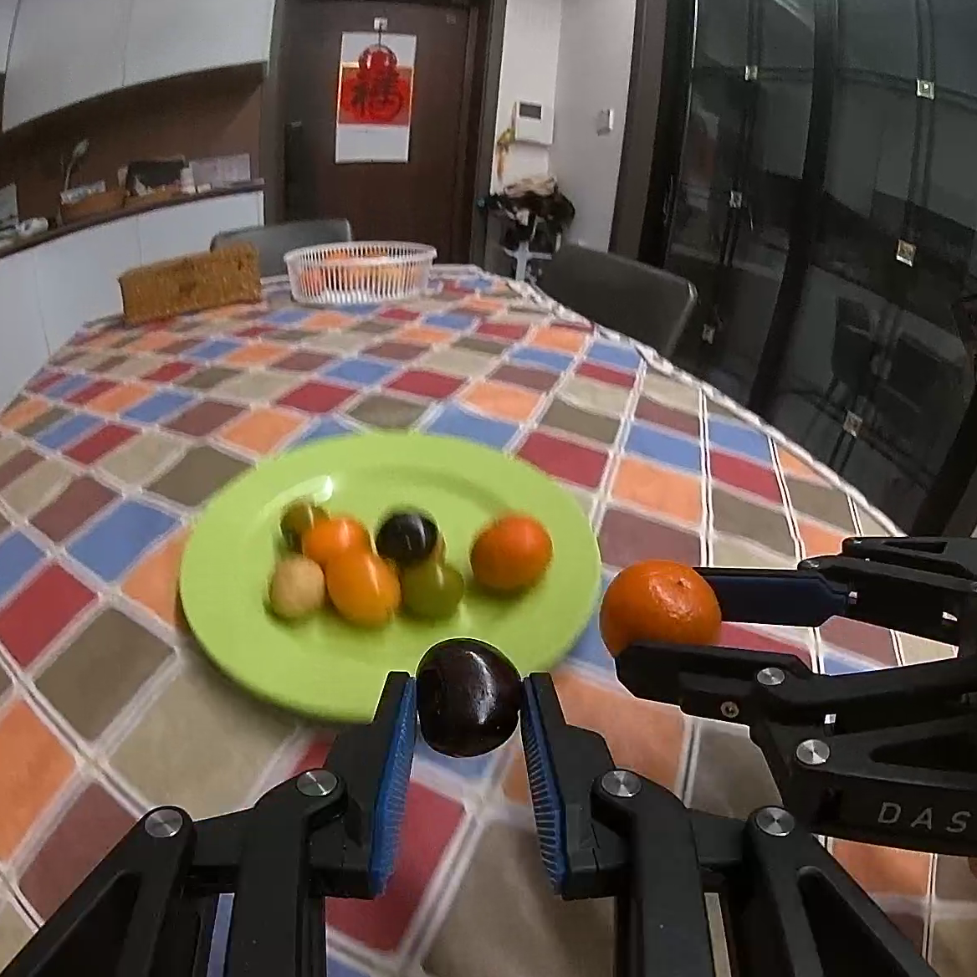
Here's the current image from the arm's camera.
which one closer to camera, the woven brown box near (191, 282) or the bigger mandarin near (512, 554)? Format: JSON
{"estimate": "bigger mandarin"}
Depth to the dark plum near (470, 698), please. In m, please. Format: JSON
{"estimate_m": 0.113}
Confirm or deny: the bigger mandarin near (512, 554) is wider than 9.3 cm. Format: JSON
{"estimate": false}
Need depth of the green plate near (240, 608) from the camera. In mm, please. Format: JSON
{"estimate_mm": 226}
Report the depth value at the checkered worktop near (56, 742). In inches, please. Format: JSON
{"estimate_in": 6.7}
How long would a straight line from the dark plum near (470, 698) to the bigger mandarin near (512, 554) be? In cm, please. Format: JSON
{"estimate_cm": 13.5}
